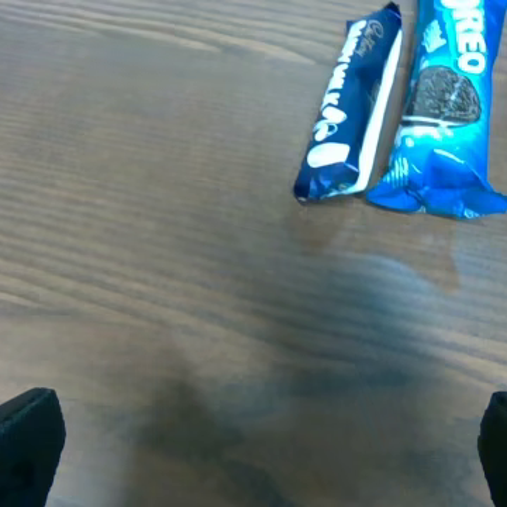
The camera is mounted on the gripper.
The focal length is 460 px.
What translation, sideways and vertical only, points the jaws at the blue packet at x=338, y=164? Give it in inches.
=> right: 1.3, up: 0.7
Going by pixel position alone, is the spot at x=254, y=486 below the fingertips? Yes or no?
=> Yes.
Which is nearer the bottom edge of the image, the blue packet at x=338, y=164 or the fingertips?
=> The fingertips.
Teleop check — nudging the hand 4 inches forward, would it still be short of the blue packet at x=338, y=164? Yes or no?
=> Yes.
